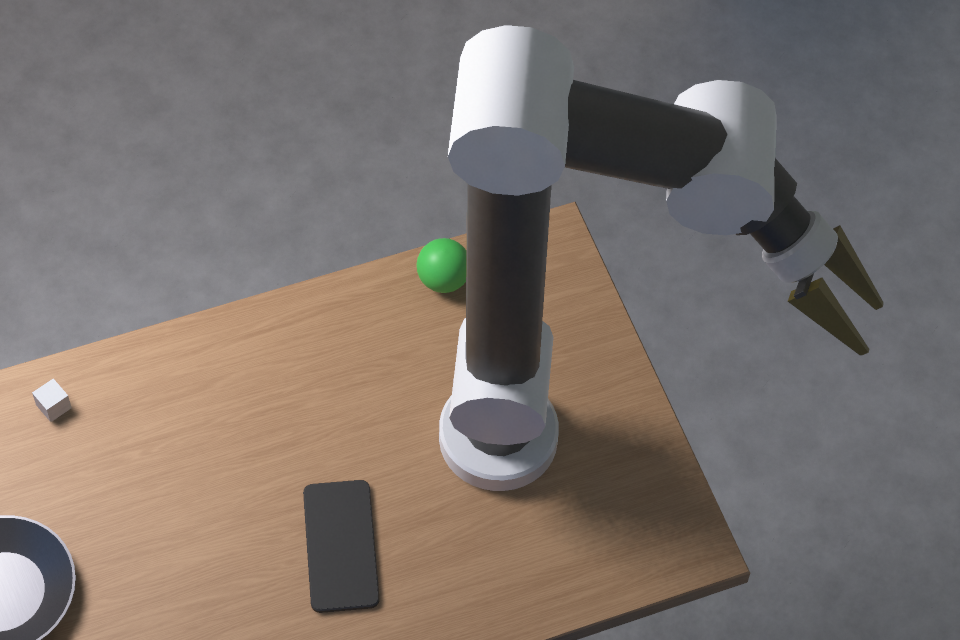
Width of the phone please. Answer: 8 cm
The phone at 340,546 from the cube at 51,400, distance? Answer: 39 cm
